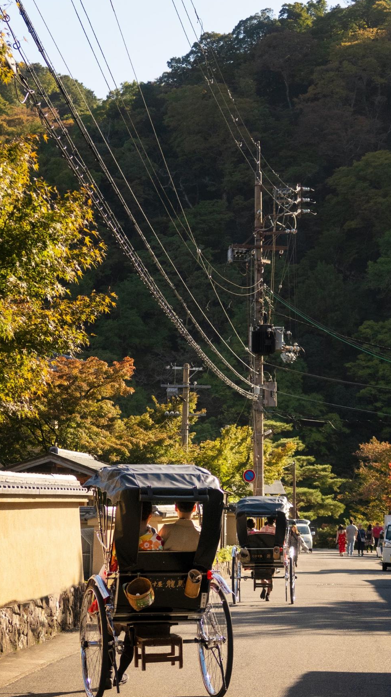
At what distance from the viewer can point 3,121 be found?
6226 cm

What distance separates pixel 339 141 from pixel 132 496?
7026 centimetres

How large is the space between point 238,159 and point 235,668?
222 ft

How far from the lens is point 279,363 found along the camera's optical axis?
214 feet

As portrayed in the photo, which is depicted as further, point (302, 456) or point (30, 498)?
point (302, 456)

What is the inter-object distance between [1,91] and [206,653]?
74996 millimetres

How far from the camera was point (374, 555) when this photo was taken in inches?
1846

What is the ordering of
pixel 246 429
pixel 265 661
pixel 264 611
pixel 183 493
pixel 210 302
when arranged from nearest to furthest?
pixel 183 493, pixel 265 661, pixel 264 611, pixel 246 429, pixel 210 302

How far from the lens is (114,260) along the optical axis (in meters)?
66.8

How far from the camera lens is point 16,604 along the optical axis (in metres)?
10.4

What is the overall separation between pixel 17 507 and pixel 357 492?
5016cm

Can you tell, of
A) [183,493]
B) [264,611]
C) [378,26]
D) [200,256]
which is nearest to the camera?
[183,493]

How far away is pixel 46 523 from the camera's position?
39.3ft

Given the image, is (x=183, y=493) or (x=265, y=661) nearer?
(x=183, y=493)

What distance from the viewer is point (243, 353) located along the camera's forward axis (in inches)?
2451

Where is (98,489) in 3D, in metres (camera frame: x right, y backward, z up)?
(-0.97, -8.82, -1.41)

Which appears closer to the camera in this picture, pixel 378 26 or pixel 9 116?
pixel 9 116

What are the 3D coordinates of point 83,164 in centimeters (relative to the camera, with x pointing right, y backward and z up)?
(-178, -1399, 291)

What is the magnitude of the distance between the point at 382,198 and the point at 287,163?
31.3 feet

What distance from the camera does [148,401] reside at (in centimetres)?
6086

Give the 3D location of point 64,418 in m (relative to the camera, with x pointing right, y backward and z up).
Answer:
(-4.03, -27.16, -2.15)

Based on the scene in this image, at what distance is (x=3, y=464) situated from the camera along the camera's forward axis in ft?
90.1

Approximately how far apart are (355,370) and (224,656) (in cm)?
5877
